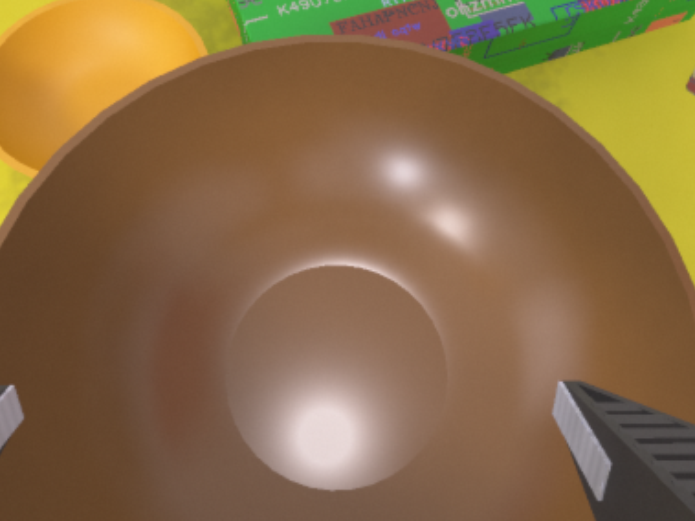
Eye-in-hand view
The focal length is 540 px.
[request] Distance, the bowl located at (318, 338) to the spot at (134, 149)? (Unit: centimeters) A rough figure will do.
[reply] 9 cm
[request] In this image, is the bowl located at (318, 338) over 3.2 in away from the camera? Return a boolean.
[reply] true
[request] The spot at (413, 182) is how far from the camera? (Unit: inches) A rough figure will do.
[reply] 8 in
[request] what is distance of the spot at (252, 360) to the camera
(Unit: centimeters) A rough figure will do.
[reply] 19 cm
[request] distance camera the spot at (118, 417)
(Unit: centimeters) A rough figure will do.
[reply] 17 cm
